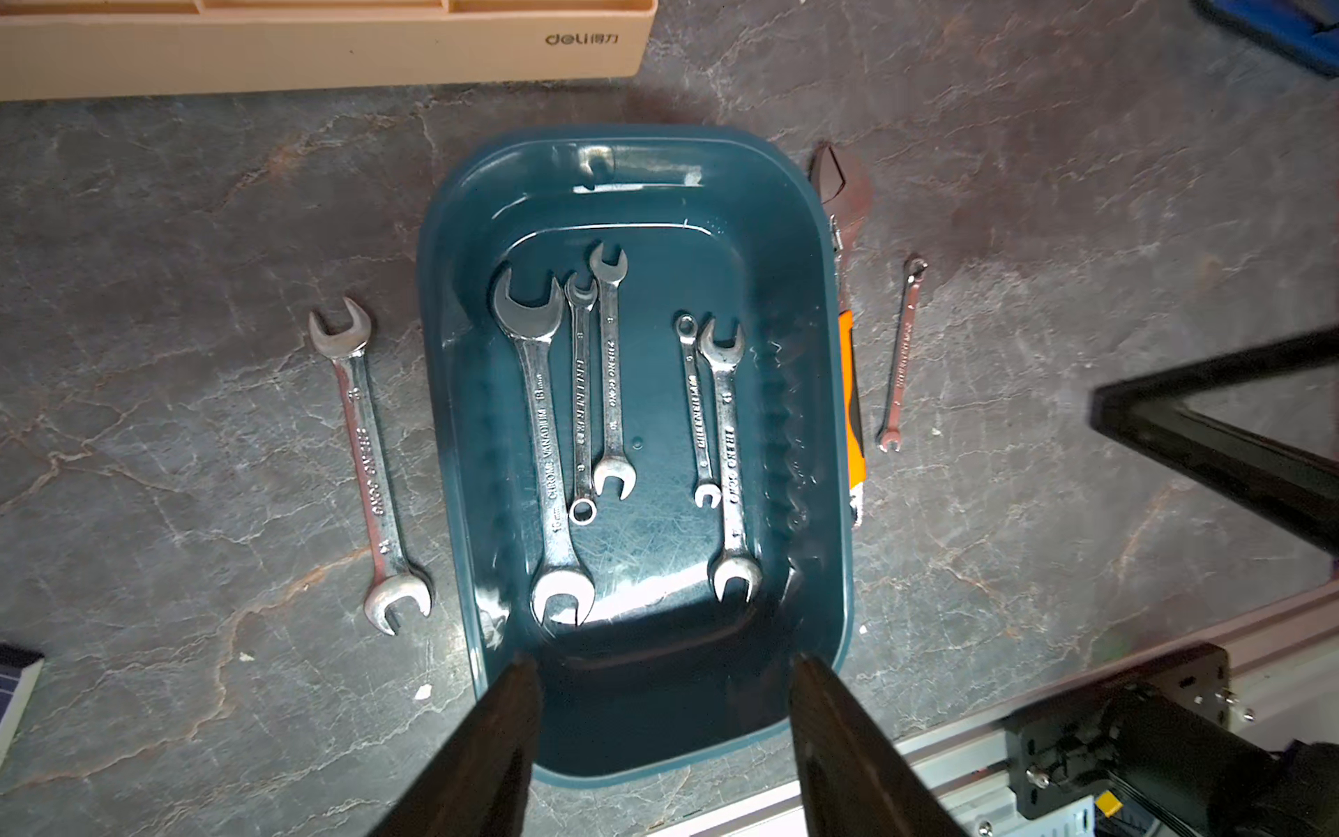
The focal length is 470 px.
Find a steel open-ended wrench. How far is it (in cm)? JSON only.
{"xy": [732, 565], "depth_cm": 26.2}
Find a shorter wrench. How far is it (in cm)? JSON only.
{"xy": [685, 326], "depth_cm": 25.3}
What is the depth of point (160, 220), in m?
0.200
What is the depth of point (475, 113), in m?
0.225
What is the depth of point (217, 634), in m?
0.216
